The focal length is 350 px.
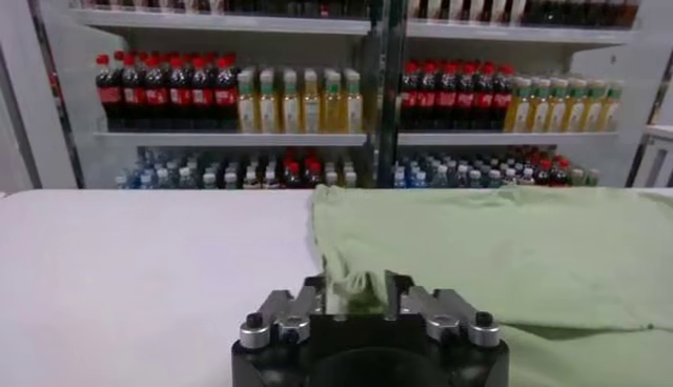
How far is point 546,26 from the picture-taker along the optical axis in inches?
46.92

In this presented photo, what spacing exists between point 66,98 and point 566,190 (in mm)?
1321

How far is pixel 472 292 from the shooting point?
29.0 centimetres

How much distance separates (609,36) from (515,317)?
4.550ft

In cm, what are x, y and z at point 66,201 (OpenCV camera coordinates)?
(-36.2, 0.3, 46.0)

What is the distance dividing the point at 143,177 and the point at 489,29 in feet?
4.141

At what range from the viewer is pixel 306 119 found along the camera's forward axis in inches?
46.03

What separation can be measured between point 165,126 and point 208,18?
365 millimetres

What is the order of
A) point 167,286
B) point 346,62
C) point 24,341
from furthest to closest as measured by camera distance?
point 346,62
point 167,286
point 24,341

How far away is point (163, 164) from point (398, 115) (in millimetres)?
878

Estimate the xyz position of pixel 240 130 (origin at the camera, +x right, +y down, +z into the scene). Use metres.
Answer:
(-0.323, -0.229, 1.162)

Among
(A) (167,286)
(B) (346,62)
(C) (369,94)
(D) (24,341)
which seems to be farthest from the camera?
(B) (346,62)

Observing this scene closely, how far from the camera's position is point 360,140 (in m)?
1.179

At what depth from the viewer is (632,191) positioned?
1.803ft

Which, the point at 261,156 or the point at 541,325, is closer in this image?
the point at 541,325

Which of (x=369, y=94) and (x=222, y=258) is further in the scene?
(x=369, y=94)

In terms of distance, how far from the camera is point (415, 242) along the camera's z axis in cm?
37.7

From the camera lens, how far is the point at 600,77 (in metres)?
1.384

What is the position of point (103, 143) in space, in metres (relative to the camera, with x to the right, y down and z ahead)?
(-0.761, -0.182, 1.123)

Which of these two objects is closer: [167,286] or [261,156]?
[167,286]

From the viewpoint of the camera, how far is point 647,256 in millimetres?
353

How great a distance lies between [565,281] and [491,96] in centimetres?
106.6

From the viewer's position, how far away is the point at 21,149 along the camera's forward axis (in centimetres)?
164.3
